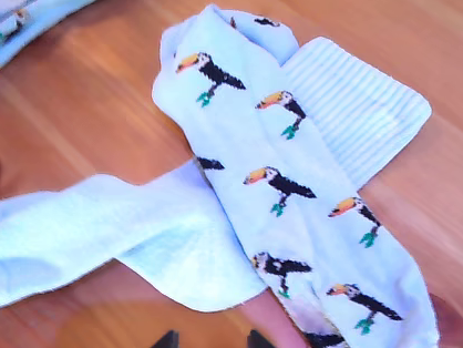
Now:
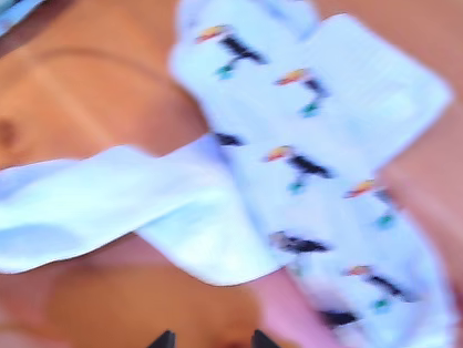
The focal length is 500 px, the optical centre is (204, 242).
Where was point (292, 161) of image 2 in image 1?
[274, 182]
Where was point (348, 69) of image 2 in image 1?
[325, 90]
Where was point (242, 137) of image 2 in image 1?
[222, 161]
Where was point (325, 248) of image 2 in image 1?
[309, 268]
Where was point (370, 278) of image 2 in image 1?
[357, 297]
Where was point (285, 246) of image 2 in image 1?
[270, 267]
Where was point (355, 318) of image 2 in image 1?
[342, 339]
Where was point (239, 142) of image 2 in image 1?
[220, 166]
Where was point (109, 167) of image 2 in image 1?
[88, 197]
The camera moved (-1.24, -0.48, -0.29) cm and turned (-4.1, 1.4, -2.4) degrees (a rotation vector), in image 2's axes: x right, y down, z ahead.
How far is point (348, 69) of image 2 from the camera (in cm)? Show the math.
In image 1: (325, 90)
Lens distortion: small
With the camera's turn undone = (325, 90) rotated by (4.1, -1.4, 2.4) degrees = (322, 56)
Shift in x = 322 - 348 = -26 px
Pixels from centre = 322 - 204 = 118 px
Depth = (focal length * move right - pixels from centre * move ahead) / shift = (500 * (-1.24) - 118 * (-0.29)) / (-26) = (-620 - (-34.22)) / (-26) = -585.78 / (-26) = 22.5 cm
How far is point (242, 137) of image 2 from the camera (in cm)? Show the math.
In image 1: (222, 161)
Lens distortion: small
With the camera's turn undone = (222, 161) rotated by (4.1, -1.4, 2.4) degrees = (214, 124)
Shift in x = 214 - 242 = -28 px
Pixels from centre = 214 - 204 = 10 px
Depth = (focal length * move right - pixels from centre * move ahead) / shift = (500 * (-1.24) - 10 * (-0.29)) / (-28) = (-620 - (-2.9)) / (-28) = -617.1 / (-28) = 22.0 cm
